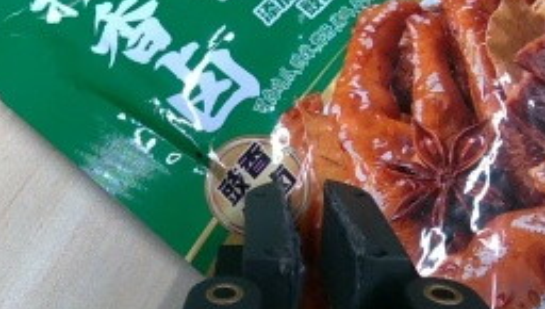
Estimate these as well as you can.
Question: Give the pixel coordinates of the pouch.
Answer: (x=164, y=41)

